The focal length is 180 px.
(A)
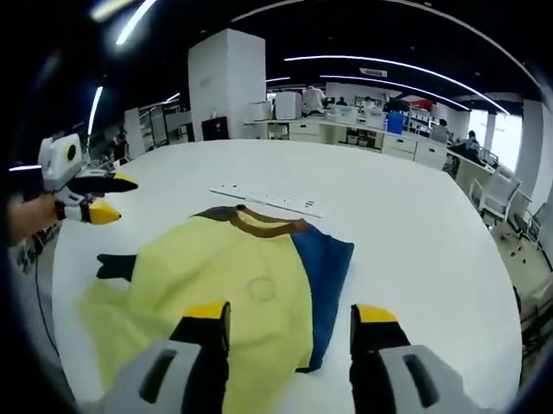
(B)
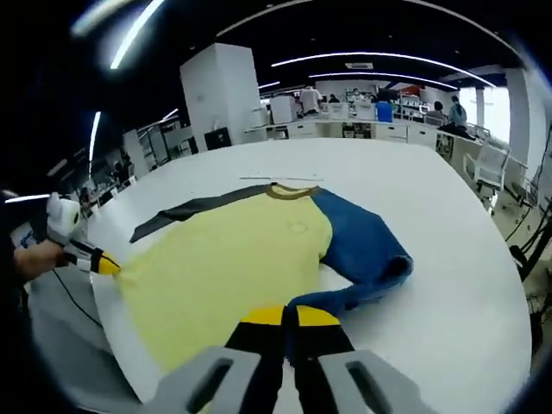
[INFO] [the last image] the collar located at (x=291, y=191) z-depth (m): 0.42
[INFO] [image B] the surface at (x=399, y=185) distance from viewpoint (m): 0.38
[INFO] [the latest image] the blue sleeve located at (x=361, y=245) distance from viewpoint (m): 0.24
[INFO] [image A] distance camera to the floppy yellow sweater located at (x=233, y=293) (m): 0.19
